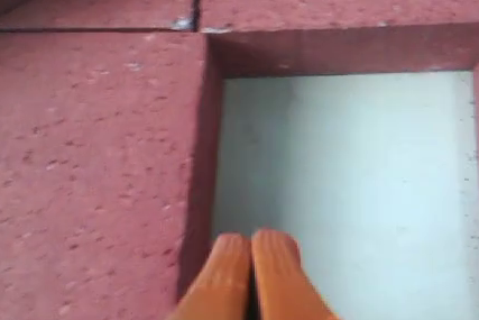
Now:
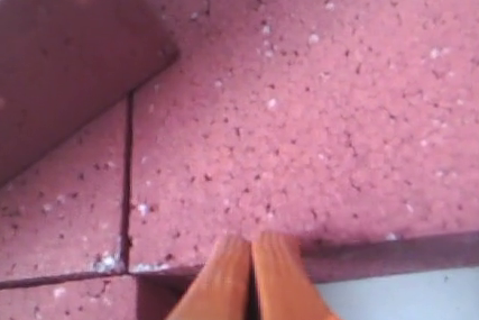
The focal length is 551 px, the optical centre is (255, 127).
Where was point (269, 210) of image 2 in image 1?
[303, 1]
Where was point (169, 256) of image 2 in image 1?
[230, 24]
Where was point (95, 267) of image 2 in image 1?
[173, 26]
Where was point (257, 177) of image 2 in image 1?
out of view
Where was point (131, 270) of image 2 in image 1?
[200, 30]
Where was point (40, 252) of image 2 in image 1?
[132, 11]
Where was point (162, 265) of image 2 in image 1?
[224, 29]
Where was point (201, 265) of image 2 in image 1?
[251, 31]
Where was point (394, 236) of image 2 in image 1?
[383, 24]
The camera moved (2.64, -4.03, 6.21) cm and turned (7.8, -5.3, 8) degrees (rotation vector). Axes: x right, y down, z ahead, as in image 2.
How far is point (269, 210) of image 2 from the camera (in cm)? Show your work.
Match in image 1: (303, 1)
Lens distortion: small
With the camera's turn undone = (303, 1) rotated by (-7.8, 5.3, -8) degrees = (340, 68)
Disparity in y = 68 − 210 = -142 px
Pixels from centre = 68 − 127 = -59 px
Depth = (focal length × move down − pixels from centre × move ahead) ÷ disparity = (551 × (-4.03) − (-59) × 6.21) ÷ (-142) = (-2220.53 − (-366.39)) ÷ (-142) = -1854.14 ÷ (-142) = 13.1 cm
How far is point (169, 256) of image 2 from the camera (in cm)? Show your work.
Match in image 1: (230, 24)
Lens distortion: small
With the camera's turn undone = (230, 24) rotated by (-7.8, 5.3, -8) degrees = (272, 101)
Disparity in y = 101 − 256 = -155 px
Pixels from centre = 101 − 127 = -26 px
Depth = (focal length × move down − pixels from centre × move ahead) ÷ disparity = (551 × (-4.03) − (-26) × 6.21) ÷ (-155) = (-2220.53 − (-161.46)) ÷ (-155) = -2059.07 ÷ (-155) = 13.3 cm
